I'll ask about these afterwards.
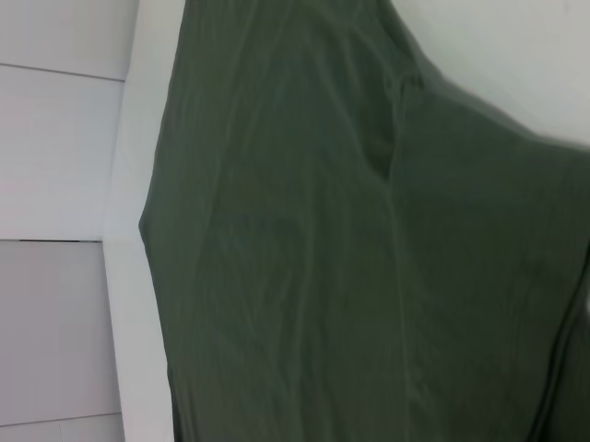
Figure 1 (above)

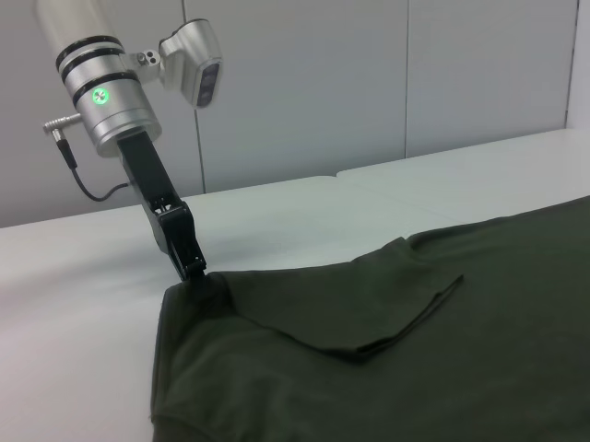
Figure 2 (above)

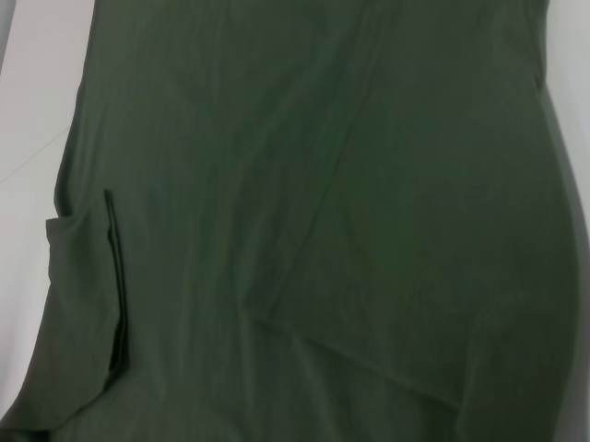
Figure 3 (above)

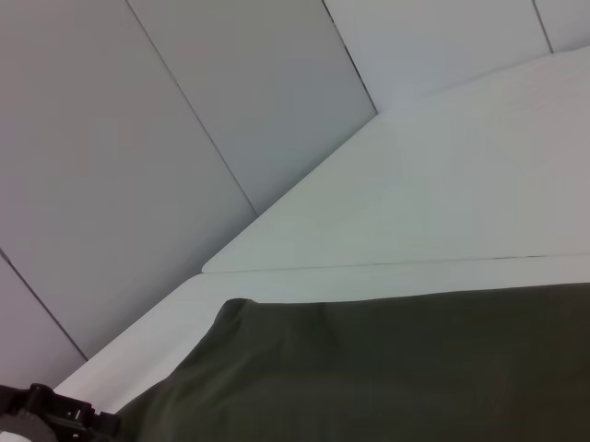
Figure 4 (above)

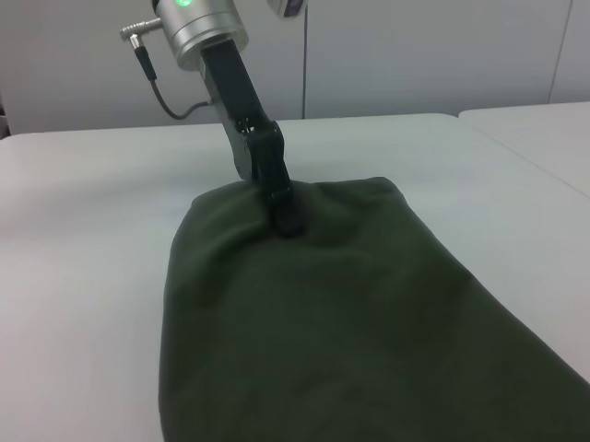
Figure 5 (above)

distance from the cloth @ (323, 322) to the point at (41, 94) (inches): 22.4
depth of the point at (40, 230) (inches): 19.3
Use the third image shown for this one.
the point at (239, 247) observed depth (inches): 13.4
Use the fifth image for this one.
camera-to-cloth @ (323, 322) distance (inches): 14.4
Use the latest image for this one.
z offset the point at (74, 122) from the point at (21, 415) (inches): 18.1
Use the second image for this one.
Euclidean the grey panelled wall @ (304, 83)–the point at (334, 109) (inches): 2.8
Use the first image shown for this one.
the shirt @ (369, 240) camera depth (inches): 10.7
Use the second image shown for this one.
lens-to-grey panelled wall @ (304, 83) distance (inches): 36.9
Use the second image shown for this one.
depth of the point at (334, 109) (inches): 38.3
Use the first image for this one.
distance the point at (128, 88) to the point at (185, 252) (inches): 18.8
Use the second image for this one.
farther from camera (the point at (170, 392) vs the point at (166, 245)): point at (166, 245)
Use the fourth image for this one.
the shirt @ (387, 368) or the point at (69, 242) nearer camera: shirt @ (387, 368)
